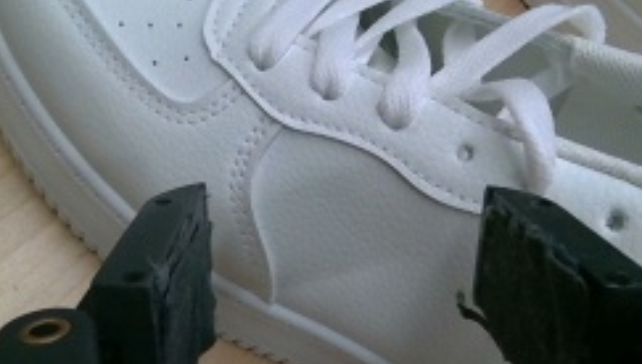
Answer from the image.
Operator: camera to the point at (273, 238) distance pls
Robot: 14.4 centimetres
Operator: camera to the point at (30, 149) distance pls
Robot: 15.3 centimetres
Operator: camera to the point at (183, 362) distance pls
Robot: 8.0 centimetres
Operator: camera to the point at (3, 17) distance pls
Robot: 15.0 centimetres
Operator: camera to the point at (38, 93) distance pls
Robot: 14.8 centimetres
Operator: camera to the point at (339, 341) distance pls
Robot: 15.2 centimetres
